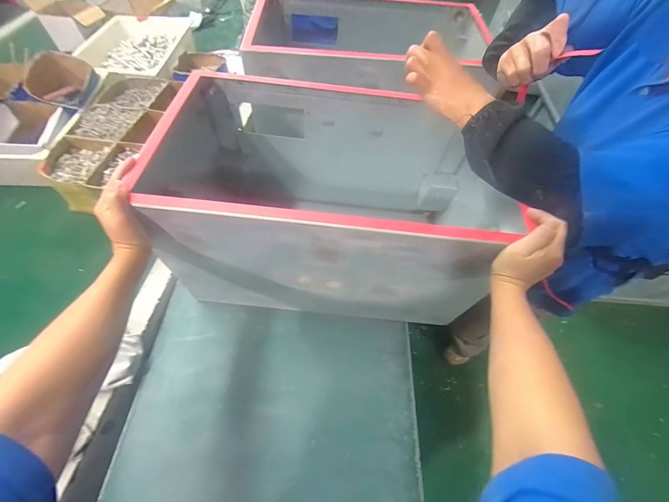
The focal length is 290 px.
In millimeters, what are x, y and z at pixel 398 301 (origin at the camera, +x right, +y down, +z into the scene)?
(117, 93, 529)

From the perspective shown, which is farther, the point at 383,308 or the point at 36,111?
the point at 36,111

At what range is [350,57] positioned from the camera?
1.857 feet

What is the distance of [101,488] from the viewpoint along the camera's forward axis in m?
0.442

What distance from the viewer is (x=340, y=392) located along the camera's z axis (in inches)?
21.05

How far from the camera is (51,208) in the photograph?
693 mm

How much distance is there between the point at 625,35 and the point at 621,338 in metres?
1.503

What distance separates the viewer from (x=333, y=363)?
1.836 feet

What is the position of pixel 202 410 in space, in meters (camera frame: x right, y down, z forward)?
(-0.230, 0.279, 0.504)

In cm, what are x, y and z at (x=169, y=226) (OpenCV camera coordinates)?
(-22.2, -3.3, 39.0)

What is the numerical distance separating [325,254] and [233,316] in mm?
286

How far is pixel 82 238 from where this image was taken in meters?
0.701

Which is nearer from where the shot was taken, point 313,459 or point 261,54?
point 313,459

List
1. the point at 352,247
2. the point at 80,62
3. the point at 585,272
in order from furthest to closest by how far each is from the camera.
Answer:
the point at 80,62, the point at 585,272, the point at 352,247

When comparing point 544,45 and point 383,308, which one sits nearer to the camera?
point 544,45

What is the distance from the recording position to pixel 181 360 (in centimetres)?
54.1

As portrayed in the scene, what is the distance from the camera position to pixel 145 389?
0.516 metres

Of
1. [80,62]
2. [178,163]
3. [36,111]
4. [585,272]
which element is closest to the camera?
[178,163]

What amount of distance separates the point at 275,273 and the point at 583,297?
680 millimetres

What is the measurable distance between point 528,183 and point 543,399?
0.262m

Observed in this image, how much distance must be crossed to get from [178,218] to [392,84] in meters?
0.511

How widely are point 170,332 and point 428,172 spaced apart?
0.634m

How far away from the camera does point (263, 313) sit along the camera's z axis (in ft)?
1.907
